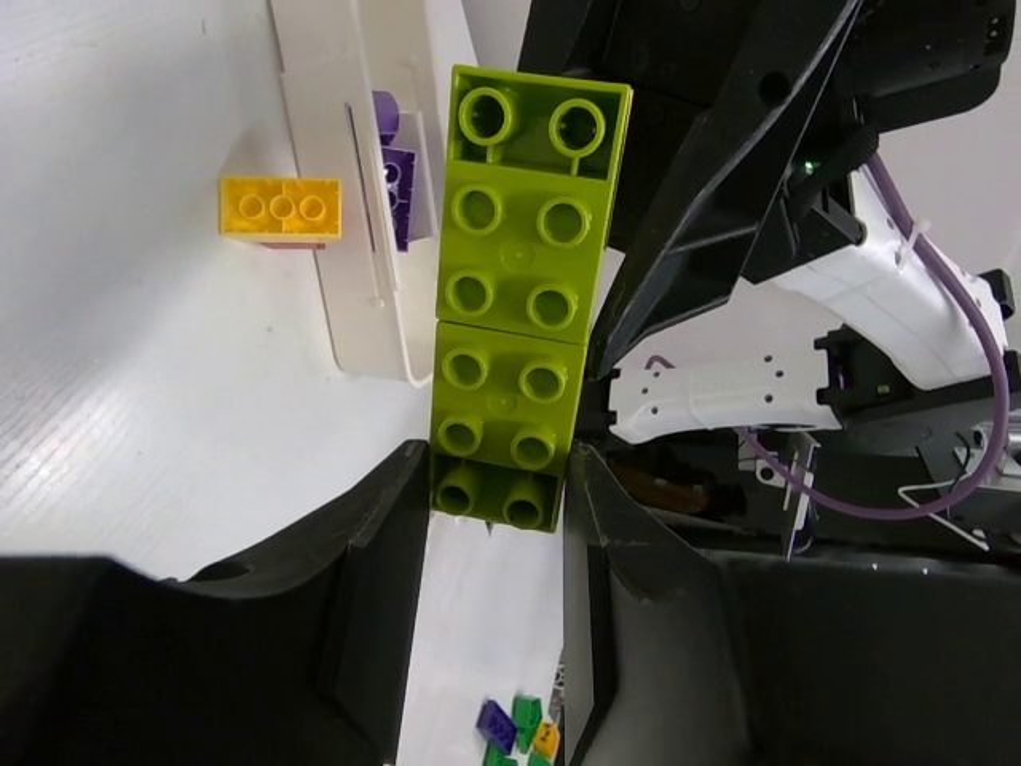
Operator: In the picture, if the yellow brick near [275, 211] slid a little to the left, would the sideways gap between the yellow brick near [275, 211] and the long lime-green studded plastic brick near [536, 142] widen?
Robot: Yes.
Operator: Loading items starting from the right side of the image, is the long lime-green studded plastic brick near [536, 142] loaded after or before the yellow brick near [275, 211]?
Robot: Before.
